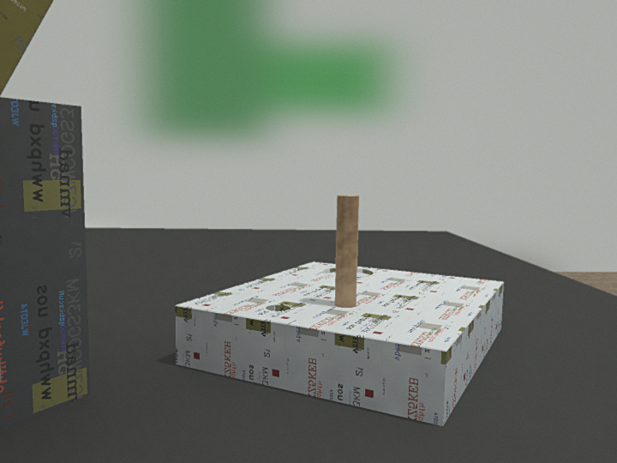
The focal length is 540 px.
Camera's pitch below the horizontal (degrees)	7
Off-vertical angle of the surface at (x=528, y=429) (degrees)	90
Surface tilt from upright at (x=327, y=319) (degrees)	90
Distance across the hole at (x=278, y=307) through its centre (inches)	0.6
